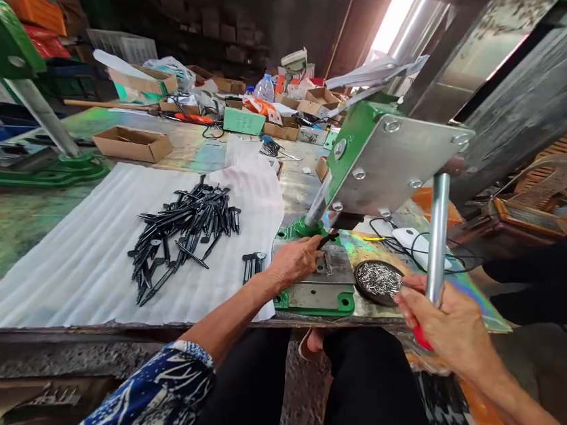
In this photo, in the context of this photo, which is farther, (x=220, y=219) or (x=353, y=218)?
(x=220, y=219)

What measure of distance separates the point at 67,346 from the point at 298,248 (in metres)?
0.93

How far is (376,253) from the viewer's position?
0.50 metres

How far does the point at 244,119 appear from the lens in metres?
0.89

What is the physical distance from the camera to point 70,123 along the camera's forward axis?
766mm

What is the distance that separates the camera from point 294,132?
3.200 ft

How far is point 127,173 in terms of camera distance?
550 mm

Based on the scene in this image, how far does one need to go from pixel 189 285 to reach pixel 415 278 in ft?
1.15

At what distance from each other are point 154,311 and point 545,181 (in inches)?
77.04

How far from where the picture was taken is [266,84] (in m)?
1.04

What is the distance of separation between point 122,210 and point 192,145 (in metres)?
0.43

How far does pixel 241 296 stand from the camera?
10.19 inches

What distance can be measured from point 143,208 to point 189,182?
0.16 metres

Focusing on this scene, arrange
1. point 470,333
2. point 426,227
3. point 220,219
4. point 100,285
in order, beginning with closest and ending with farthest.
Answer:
point 470,333 → point 100,285 → point 220,219 → point 426,227

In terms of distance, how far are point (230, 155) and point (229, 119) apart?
42.4 centimetres

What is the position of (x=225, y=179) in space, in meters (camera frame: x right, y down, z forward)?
(-0.160, -0.123, 0.606)

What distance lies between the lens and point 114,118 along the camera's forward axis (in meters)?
0.84

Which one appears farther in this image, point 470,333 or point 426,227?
point 426,227

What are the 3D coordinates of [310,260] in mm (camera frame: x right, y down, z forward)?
(40, 92, 309)

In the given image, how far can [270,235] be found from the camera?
18.69 inches

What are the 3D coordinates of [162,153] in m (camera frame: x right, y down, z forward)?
(-0.364, -0.239, 0.665)

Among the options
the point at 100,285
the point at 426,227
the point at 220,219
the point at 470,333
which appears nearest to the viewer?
the point at 470,333
